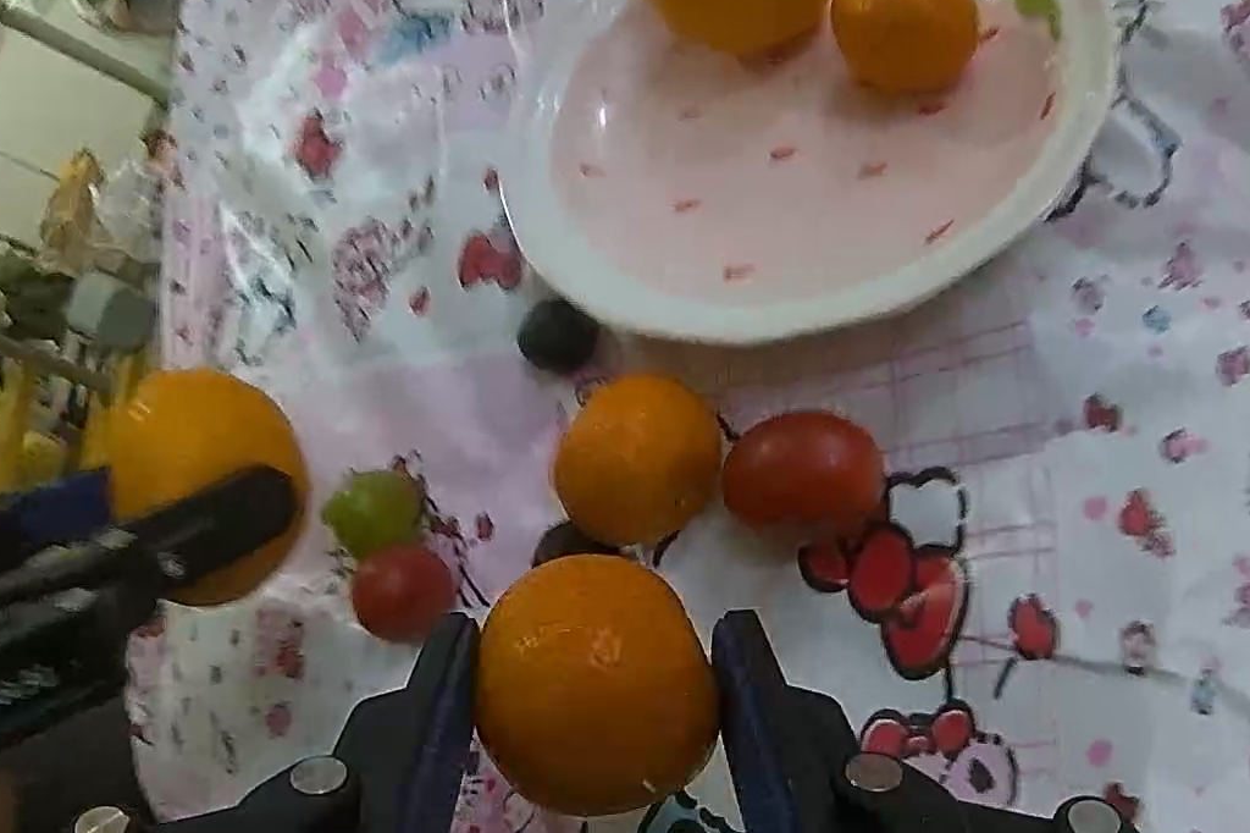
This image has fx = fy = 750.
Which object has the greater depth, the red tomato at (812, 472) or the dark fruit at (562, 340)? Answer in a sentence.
The dark fruit is the farther one.

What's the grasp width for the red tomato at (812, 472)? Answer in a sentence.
I'd say 37 millimetres.

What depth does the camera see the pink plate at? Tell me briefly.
About 221 millimetres.

